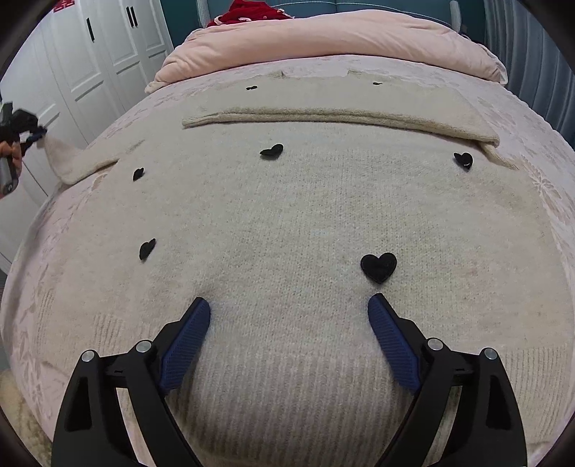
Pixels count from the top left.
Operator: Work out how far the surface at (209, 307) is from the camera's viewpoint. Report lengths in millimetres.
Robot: 105 mm from the camera.
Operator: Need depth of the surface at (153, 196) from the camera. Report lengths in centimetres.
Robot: 17.5 cm, roughly.
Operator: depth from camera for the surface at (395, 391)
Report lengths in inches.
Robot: Its depth is about 2.9 in.
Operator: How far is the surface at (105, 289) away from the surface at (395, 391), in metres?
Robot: I get 0.192 m.
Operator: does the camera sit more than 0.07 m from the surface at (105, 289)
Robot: yes
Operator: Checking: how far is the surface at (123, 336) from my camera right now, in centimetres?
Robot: Maybe 10.0 cm.
